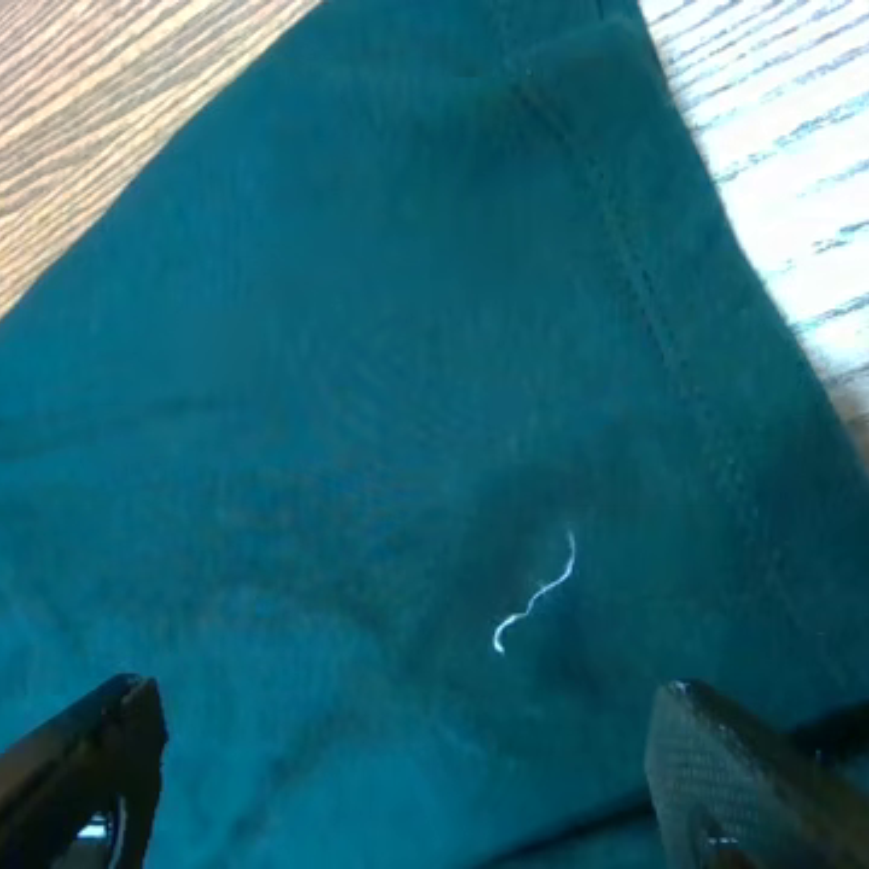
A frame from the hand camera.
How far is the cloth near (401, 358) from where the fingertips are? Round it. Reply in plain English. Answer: Distance from the claw tips to the cloth is estimated at 0.10 m.
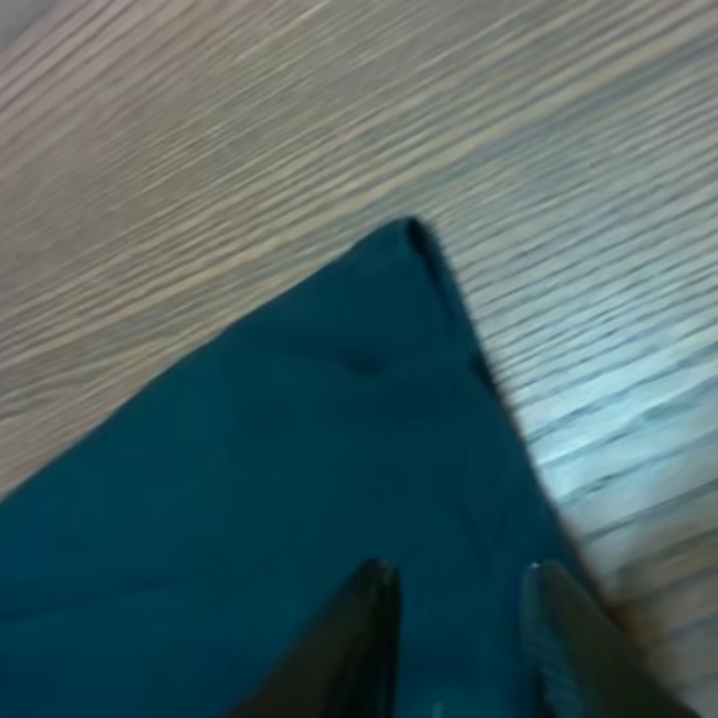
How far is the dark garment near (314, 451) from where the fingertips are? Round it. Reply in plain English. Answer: Distance from the claw tips to the dark garment is estimated at 0.12 m.
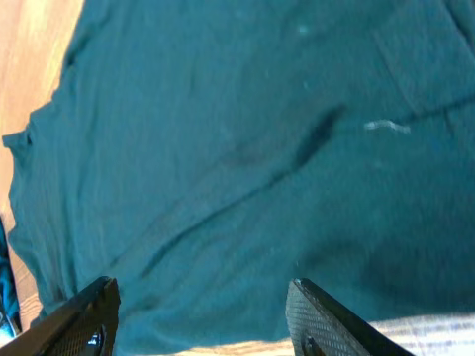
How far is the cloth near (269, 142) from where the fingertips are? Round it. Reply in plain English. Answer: Distance from the claw tips to the cloth near (269, 142) is estimated at 0.10 m.
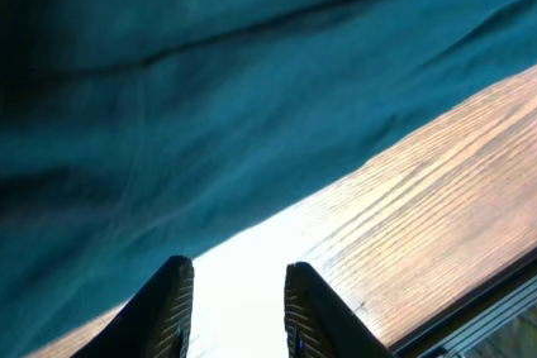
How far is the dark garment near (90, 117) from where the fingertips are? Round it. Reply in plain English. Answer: Distance from the claw tips to the dark garment is estimated at 0.07 m.
